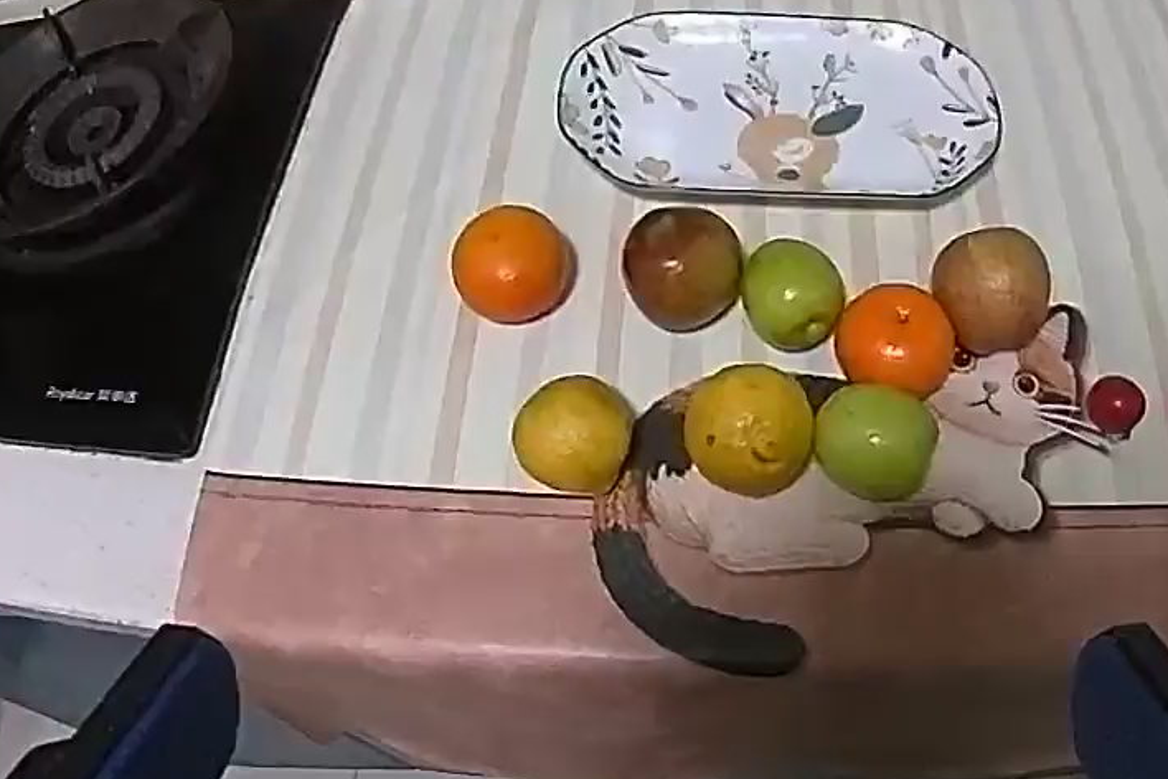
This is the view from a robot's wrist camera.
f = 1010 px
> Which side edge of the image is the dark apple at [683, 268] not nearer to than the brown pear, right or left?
right
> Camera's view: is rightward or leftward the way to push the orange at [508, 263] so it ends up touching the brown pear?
rightward
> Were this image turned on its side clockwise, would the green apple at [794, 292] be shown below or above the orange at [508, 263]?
below
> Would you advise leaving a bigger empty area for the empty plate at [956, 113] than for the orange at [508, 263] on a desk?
yes
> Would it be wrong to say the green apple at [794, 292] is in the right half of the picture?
no
